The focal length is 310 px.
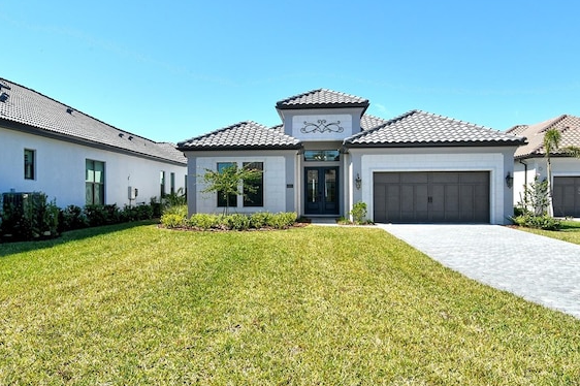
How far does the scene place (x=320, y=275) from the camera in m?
6.12

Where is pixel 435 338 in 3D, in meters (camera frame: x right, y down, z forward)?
(1.69, 1.69, 3.66)

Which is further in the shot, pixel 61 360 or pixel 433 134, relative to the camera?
pixel 433 134

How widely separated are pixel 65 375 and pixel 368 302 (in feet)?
12.4

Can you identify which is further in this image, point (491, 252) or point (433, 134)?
point (433, 134)

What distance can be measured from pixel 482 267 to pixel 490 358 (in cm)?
422

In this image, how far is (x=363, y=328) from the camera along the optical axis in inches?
153

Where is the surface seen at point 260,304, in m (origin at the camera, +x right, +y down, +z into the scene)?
(-0.44, 1.65, 4.57)

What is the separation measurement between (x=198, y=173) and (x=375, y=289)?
1093cm

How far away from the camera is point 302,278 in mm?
5906

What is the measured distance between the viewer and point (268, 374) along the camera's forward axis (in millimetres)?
2942

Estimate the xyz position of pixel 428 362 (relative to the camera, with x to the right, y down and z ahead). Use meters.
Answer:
(1.39, 1.71, 3.16)

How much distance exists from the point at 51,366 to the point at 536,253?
33.5ft

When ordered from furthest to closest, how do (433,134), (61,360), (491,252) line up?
1. (433,134)
2. (491,252)
3. (61,360)

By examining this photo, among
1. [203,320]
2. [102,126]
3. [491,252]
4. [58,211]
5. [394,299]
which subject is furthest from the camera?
[102,126]

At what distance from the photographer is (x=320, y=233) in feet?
35.3

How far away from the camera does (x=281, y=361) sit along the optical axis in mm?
3135

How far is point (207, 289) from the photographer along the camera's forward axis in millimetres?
5183

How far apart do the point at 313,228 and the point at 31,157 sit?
11.1 m

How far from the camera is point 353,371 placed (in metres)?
3.01

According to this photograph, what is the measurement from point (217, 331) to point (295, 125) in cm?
1361

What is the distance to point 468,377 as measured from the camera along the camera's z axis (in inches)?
116

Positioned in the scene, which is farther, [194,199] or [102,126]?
[102,126]
